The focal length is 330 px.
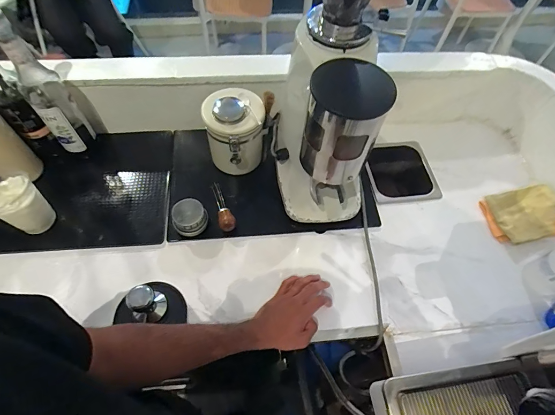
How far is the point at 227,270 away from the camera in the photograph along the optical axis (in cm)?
64.0

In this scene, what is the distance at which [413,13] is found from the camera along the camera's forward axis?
1893 millimetres

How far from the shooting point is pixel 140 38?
1.776 metres

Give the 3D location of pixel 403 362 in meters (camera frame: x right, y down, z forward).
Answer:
(0.218, 0.269, 0.575)

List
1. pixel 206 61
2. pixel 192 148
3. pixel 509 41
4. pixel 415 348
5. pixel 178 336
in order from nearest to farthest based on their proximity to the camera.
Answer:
pixel 178 336, pixel 415 348, pixel 206 61, pixel 192 148, pixel 509 41

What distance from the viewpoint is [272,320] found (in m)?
0.561

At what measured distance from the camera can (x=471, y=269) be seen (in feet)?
2.188

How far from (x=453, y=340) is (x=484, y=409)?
160 mm

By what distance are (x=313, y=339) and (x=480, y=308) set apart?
1.074 ft

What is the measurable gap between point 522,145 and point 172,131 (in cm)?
84.8

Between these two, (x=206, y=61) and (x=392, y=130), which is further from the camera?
(x=392, y=130)

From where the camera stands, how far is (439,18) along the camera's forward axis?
7.015 ft

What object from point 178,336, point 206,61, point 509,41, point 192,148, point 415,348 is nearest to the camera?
point 178,336

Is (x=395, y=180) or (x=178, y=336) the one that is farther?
(x=395, y=180)

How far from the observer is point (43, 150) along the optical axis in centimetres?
68.0

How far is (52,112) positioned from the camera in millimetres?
600

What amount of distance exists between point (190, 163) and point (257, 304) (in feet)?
1.247

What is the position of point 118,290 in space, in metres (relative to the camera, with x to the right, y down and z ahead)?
(-0.287, 0.150, 0.598)

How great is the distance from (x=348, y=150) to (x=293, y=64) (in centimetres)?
23.3

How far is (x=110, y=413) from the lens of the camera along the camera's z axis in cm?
31.5

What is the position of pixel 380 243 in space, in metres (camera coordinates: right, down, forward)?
(0.211, 0.074, 0.684)

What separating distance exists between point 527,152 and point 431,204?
0.992 ft

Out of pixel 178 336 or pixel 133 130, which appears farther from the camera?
pixel 133 130
